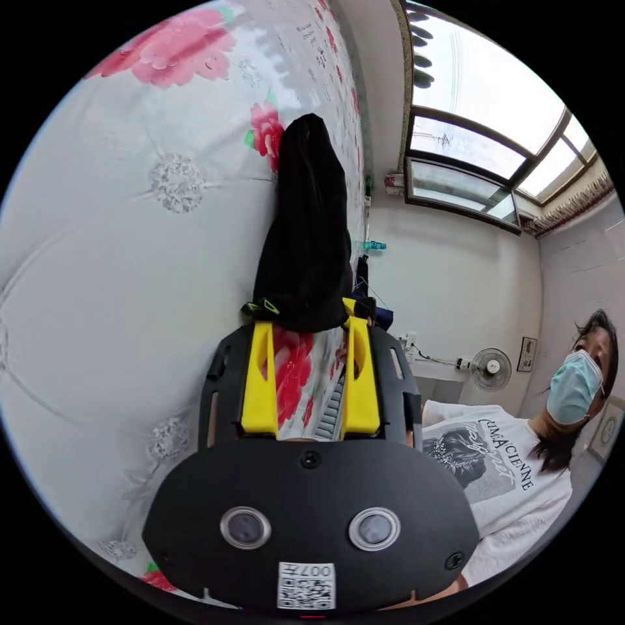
- Work out how far point x=461, y=292 is from the camera's viewpoint.
a: 0.7 metres
b: 2.6 metres
c: 1.3 metres
- c
- Work out how far point x=189, y=363 is from the camera's viewpoint. Report lengths in metres. Roughly is fine.
- 0.1 metres
- Work out how far point x=465, y=371 is from the camera's viewpoint.
a: 0.6 metres
b: 1.3 metres
- b
- Work out how far point x=454, y=311 is from the camera's viewpoint.
a: 0.9 metres
b: 1.3 metres
- b
